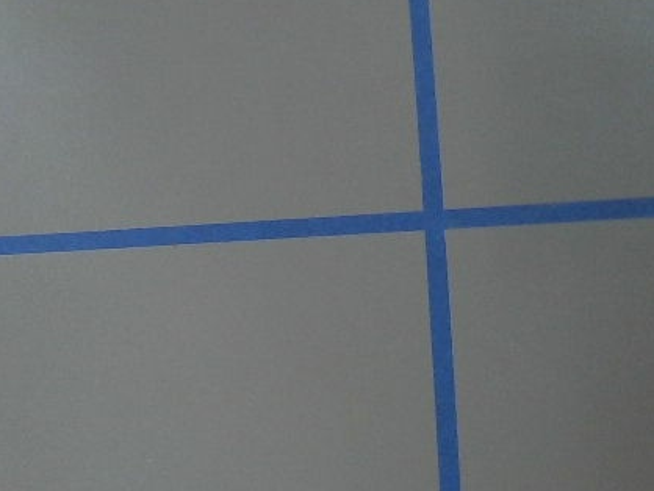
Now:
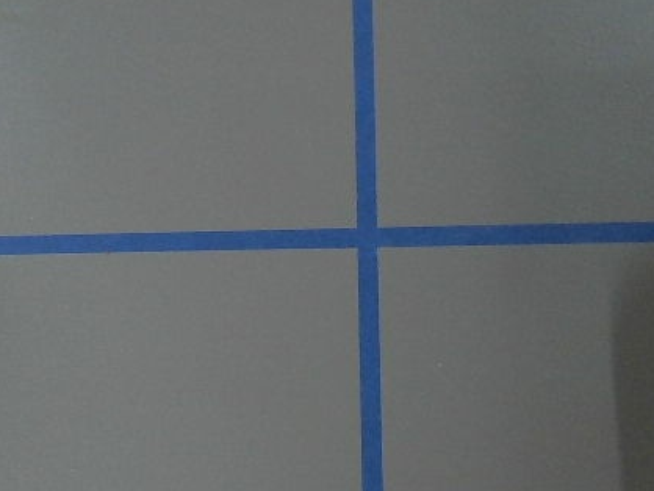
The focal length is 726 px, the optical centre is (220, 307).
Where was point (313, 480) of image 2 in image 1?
[390, 463]
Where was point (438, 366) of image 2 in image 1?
[511, 345]
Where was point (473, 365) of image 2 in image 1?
[545, 342]
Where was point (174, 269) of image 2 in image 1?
[242, 259]
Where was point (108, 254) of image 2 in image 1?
[175, 246]
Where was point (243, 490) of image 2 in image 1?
[320, 475]
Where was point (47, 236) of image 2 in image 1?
[114, 231]
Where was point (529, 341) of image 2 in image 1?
[601, 317]
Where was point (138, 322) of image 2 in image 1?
[208, 313]
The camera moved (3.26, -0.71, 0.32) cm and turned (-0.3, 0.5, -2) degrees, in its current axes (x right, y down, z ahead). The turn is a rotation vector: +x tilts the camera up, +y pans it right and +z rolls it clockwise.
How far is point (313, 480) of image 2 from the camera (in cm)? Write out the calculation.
In image 1: (390, 463)
Lens distortion: small
Corrected for the turn = (390, 463) rotated by (0.3, -0.5, 2) degrees = (378, 464)
Parallax in x = 378 − 313 = 65 px
Pixels from centre = 378 − 220 = 158 px
Depth = (focal length × move right − pixels from centre × move ahead) / parallax = (726 × 3.26 − 158 × 0.32) / 65 = (2366.76 − 50.56) / 65 = 2316.2 / 65 = 35.6 cm
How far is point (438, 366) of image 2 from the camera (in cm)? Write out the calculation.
In image 1: (511, 345)
Lens distortion: small
Corrected for the turn = (511, 345) rotated by (0.3, -0.5, 2) degrees = (502, 351)
Parallax in x = 502 − 438 = 64 px
Pixels from centre = 502 − 220 = 282 px
Depth = (focal length × move right − pixels from centre × move ahead) / parallax = (726 × 3.26 − 282 × 0.32) / 64 = (2366.76 − 90.24) / 64 = 2276.52 / 64 = 35.6 cm
